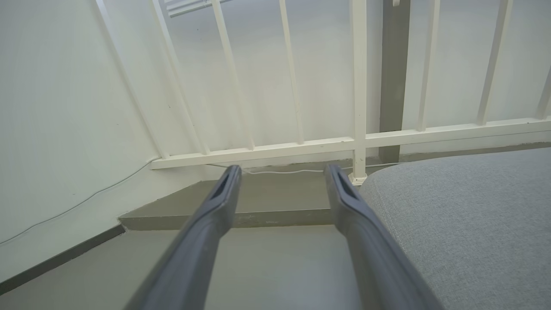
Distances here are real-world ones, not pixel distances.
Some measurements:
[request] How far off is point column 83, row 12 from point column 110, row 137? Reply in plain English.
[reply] The distance of point column 110, row 137 from point column 83, row 12 is about 43 cm.
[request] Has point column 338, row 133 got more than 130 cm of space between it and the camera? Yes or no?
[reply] No.
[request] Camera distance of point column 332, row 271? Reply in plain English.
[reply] Point column 332, row 271 is at a depth of 58 cm.
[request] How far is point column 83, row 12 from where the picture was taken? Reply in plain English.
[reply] Seen from the camera, point column 83, row 12 lies at a depth of 65 cm.
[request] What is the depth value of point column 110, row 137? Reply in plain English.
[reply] In camera coordinates, point column 110, row 137 has a depth of 78 cm.
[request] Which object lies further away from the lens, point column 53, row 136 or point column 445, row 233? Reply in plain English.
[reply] Between point column 53, row 136 and point column 445, row 233, the more distant from the lens is point column 53, row 136.
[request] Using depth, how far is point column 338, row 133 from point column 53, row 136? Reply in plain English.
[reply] The real-world distance between point column 338, row 133 and point column 53, row 136 is approximately 110 cm.
